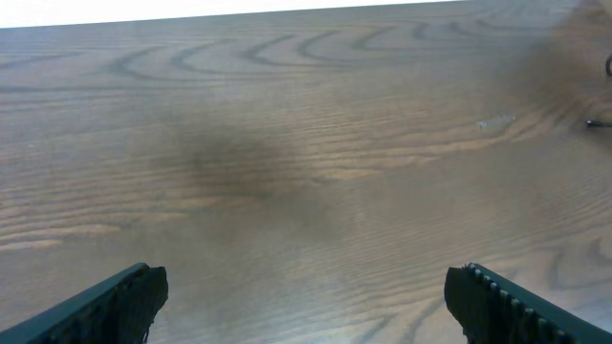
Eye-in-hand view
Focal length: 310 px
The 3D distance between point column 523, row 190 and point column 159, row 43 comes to sixty-two centimetres.
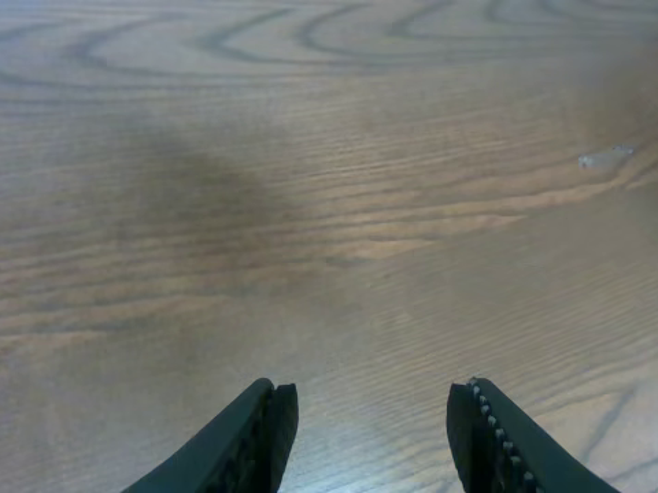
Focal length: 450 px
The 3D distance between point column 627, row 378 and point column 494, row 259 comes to sixteen centimetres.
